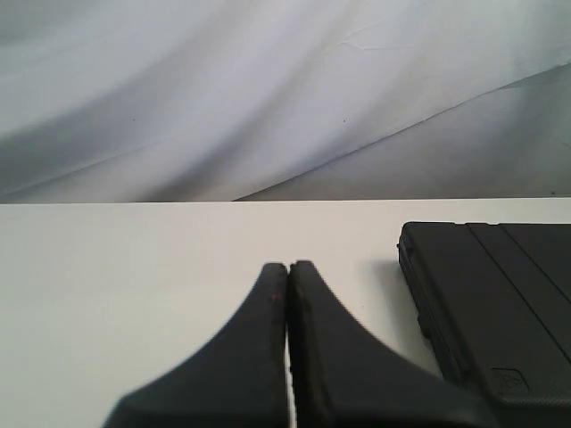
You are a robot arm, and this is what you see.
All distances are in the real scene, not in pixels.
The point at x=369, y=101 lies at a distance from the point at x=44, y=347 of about 29 inches.
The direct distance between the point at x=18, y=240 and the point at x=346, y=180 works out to 25 inches.
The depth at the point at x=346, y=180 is 39 inches.
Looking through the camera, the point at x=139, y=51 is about 34 inches away.
